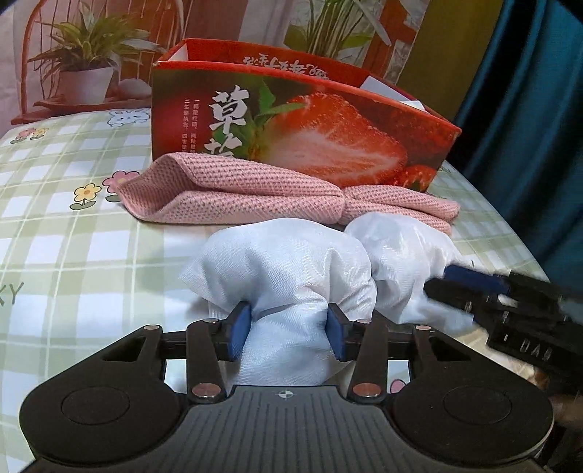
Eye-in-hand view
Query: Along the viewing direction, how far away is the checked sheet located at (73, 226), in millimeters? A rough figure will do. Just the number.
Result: 184
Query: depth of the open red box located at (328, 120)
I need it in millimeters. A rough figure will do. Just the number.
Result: 206
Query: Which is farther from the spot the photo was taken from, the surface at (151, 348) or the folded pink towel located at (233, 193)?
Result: folded pink towel located at (233, 193)
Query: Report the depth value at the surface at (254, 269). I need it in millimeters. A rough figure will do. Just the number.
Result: 133
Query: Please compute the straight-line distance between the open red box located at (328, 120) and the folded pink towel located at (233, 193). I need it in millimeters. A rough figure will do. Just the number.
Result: 98
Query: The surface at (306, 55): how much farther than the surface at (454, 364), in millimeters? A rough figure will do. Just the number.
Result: 282
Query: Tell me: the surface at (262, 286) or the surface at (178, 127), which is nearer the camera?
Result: surface at (262, 286)
